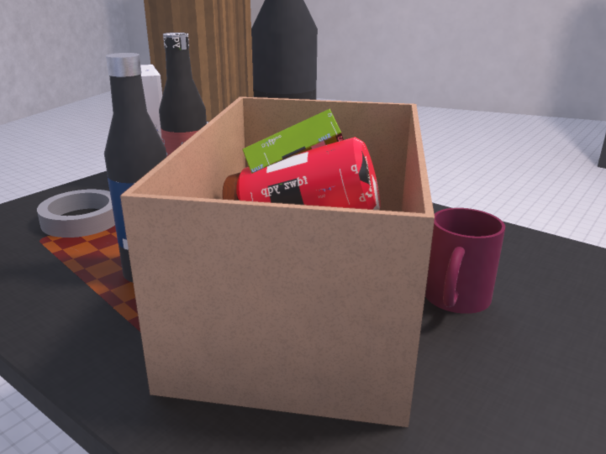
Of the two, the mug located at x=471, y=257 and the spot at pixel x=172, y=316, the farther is the mug located at x=471, y=257.
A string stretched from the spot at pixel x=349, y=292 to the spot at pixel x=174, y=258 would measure 120 mm.
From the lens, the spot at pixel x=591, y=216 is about 2186 mm away.
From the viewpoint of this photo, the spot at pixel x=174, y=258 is 361 mm away.
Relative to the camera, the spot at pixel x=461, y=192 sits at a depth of 2403 mm.
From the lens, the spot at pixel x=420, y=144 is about 451 mm away.
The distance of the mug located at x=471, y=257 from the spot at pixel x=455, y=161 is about 2408 mm.
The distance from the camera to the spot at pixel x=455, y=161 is 2787 mm.
